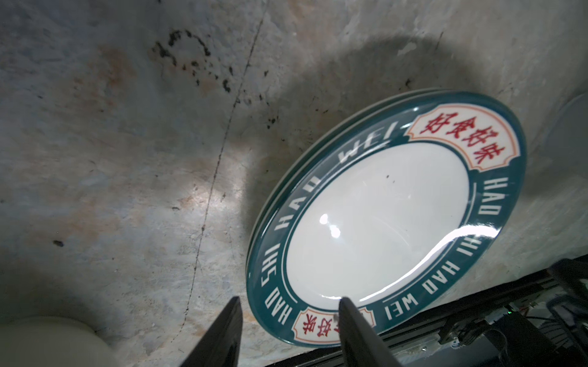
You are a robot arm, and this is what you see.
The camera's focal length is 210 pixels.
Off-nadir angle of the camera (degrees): 34
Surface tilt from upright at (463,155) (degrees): 65
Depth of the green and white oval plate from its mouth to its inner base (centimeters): 1.9
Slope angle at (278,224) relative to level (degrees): 29
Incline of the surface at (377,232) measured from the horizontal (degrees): 1
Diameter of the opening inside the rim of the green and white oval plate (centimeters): 18.6
